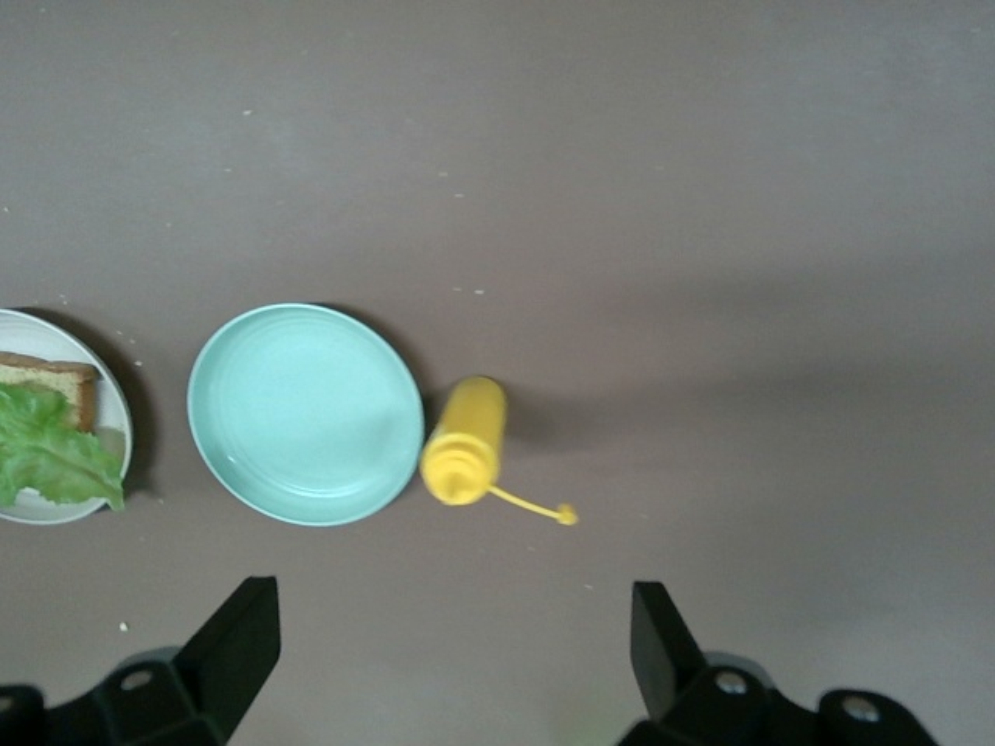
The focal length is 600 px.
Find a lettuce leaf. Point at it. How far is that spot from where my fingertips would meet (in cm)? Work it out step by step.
Where the fingertips would meet: pixel (461, 594), depth ≈ 16.4 cm
Lettuce leaf: pixel (56, 459), depth ≈ 51.0 cm
Forward = object depth - fingertip depth = 51.0 - 16.4 = 34.6 cm
Right of the fingertips ≈ -37.0 cm
Down from the fingertips ≈ 1.2 cm
Distance = √(forward² + right² + down²) = √(34.6² + (-37.0)² + 1.2²) = 50.7 cm
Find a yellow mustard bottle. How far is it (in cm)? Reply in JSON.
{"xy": [460, 457], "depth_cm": 37.1}
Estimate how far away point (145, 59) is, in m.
0.451
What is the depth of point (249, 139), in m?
0.464
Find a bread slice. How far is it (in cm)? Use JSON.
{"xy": [73, 379], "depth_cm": 50.6}
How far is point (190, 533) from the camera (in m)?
0.571
